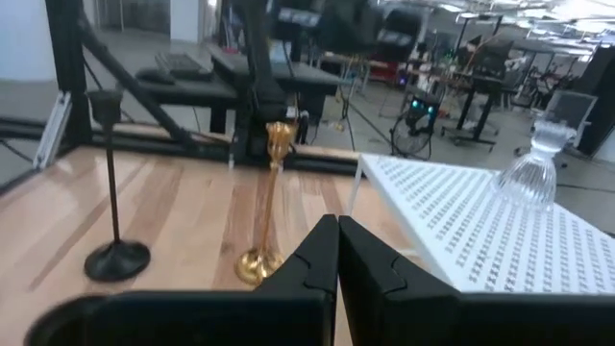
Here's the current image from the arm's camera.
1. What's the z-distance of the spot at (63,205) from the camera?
447 millimeters
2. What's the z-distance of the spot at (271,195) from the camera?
363 millimeters
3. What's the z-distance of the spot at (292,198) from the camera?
587 millimeters
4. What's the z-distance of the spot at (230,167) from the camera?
653 millimeters
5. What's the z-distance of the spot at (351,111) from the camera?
4038 millimeters
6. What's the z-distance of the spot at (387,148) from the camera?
3373 millimeters
